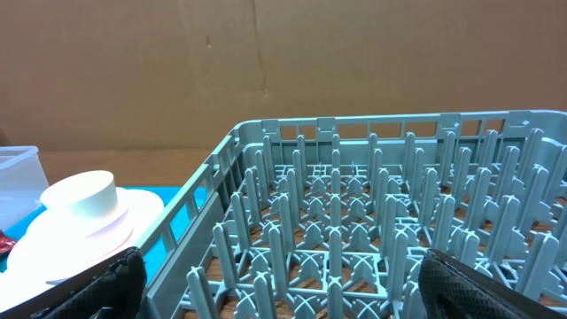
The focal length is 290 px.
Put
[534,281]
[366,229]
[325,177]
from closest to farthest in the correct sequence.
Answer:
[534,281], [366,229], [325,177]

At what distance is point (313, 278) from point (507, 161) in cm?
28.5

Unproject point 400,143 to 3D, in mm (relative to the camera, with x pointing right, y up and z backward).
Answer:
(191, 24, -460)

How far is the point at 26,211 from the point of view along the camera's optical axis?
0.47m

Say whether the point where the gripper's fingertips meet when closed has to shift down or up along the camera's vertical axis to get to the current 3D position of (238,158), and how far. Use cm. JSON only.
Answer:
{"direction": "up", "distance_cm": 3.5}

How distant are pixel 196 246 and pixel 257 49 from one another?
0.39 m

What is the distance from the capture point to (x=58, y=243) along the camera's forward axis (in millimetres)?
340

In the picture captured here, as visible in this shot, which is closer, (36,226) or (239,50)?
(36,226)

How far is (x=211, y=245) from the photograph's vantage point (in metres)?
0.35

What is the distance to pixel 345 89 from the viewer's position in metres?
0.56

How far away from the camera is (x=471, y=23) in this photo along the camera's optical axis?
47.8cm

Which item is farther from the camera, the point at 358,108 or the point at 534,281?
the point at 358,108

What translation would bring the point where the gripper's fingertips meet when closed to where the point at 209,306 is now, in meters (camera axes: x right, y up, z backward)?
(-0.060, -0.090, -0.146)

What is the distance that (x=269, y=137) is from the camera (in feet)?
1.65

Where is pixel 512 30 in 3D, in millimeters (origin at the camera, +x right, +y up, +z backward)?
(385, 212, -473)

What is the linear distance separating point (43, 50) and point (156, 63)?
280mm

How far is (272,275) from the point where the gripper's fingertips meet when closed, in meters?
0.24

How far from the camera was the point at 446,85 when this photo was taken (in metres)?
0.53

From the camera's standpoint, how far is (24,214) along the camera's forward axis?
0.46 metres

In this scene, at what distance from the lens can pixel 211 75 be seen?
0.60 m

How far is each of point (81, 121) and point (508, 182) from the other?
0.88m

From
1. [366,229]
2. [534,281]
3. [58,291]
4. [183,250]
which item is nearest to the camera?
[58,291]

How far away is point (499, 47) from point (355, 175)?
330 millimetres

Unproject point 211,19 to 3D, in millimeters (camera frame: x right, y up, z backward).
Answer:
(-133, 266, -547)

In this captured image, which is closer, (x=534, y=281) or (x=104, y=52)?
(x=534, y=281)

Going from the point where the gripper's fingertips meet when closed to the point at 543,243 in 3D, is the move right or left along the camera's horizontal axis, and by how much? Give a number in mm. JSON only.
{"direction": "right", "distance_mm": 204}

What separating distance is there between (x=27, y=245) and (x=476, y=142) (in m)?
0.65
